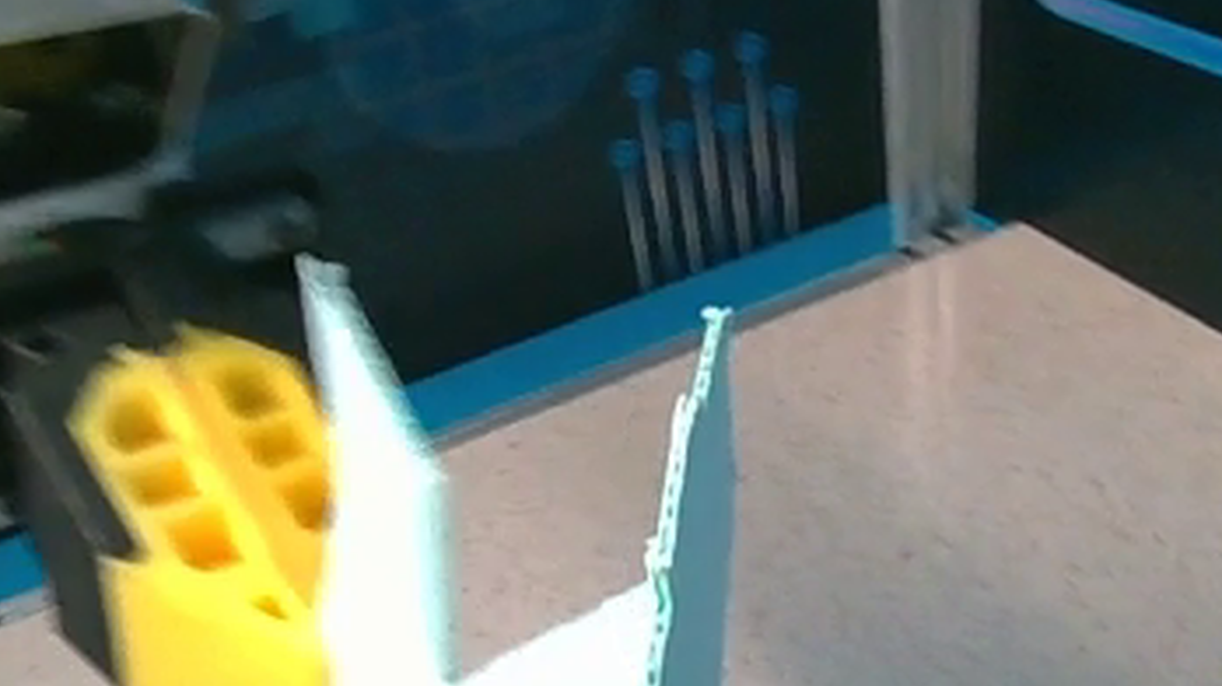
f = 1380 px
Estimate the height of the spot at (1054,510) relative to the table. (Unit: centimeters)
The spot at (1054,510) is 0.0 cm above the table.

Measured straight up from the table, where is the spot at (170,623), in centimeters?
The spot at (170,623) is 29.9 cm above the table.

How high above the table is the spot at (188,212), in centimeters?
Relative to the table, the height of the spot at (188,212) is 33.3 cm.

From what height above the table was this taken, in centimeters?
The camera is 43.6 cm above the table.

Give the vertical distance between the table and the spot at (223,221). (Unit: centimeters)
Relative to the table, the height of the spot at (223,221) is 32.8 cm.

